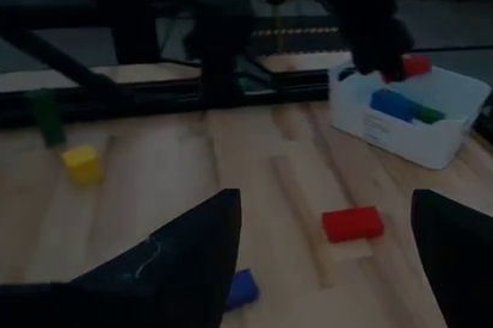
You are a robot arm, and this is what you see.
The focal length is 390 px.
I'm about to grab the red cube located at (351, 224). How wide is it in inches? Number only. 1.2
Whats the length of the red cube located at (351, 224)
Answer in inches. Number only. 2.4
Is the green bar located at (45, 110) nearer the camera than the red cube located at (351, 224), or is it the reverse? red cube
